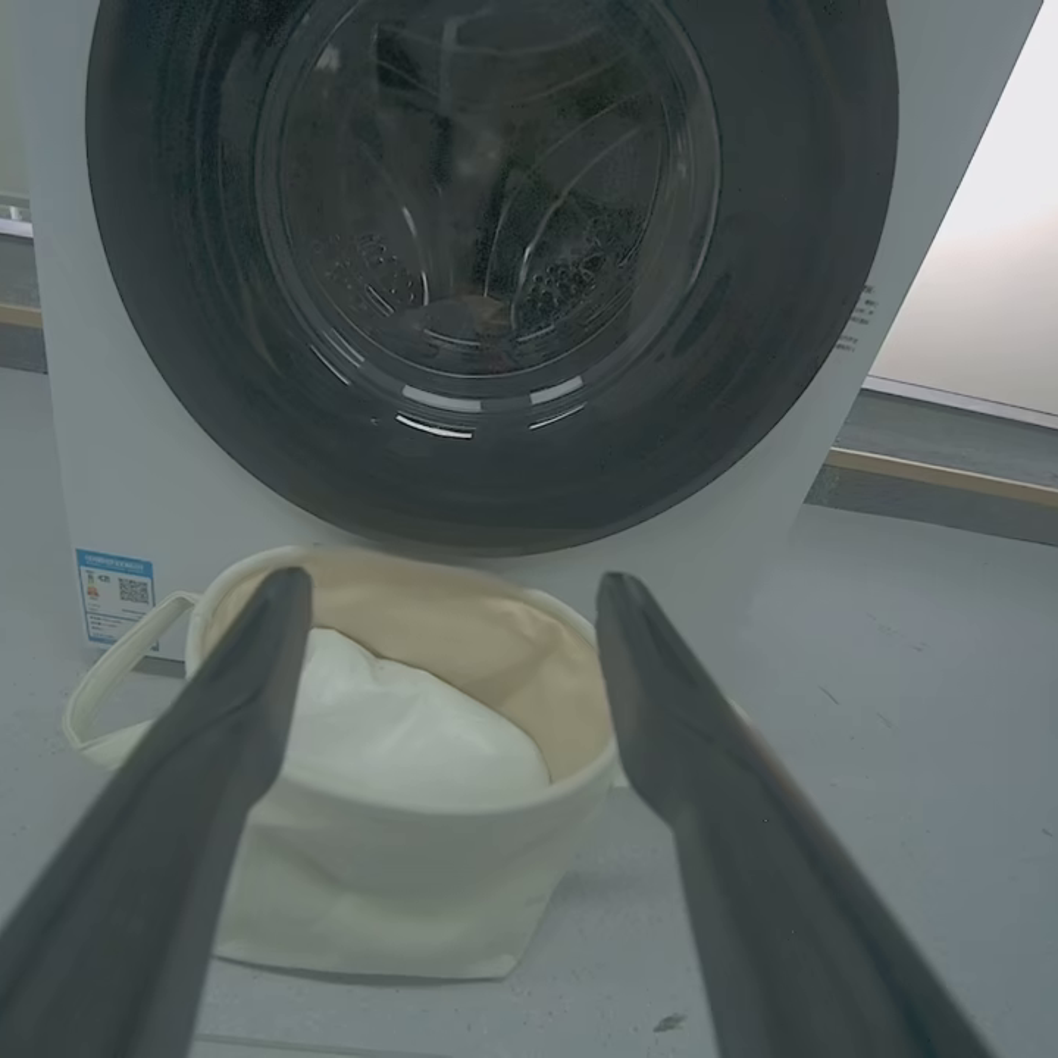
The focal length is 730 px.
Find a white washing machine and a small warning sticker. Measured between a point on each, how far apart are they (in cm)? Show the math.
White washing machine: at (485, 247), depth: about 52.3 cm
Small warning sticker: at (113, 578), depth: about 66.2 cm
Offset across the image: about 42.1 cm
Depth offset = 66.2 - 52.3 = 13.9 cm
Straight-line distance = sqrt(offset across the image^2 + depth offset^2) = sqrt(42.1^2 + 13.9^2) = 44.3 cm
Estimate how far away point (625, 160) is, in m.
0.474
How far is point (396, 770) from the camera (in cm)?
58.6
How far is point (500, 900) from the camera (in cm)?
48.3
